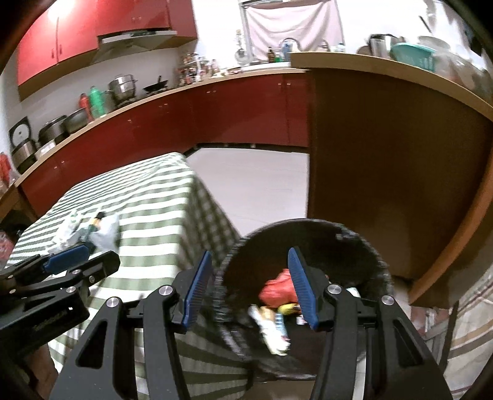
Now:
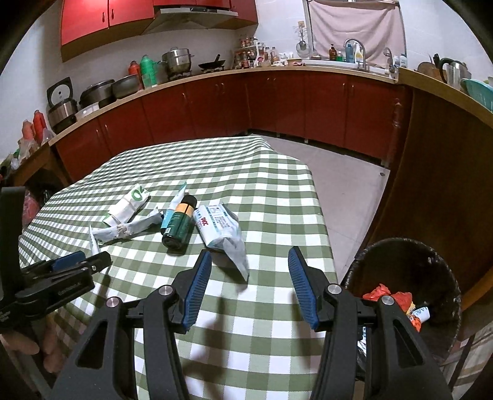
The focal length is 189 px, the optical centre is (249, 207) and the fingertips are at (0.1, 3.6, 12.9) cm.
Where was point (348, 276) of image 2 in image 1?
[224, 262]
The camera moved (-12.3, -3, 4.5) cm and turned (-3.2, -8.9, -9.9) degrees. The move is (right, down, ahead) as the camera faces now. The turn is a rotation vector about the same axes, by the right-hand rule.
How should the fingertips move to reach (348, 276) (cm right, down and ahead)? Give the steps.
Same point in image 1: (224, 262)
Lens distortion: too large to triangulate
Depth: about 19.5 cm
Right of the camera: about 11.9 cm
Down from the camera: about 8.3 cm
From the fingertips = (right, down, depth) - fingertips = (11.9, 8.3, 19.5) - (0.1, 3.6, 12.9) = (11.8, 4.7, 6.6) cm
Between the fingers? no
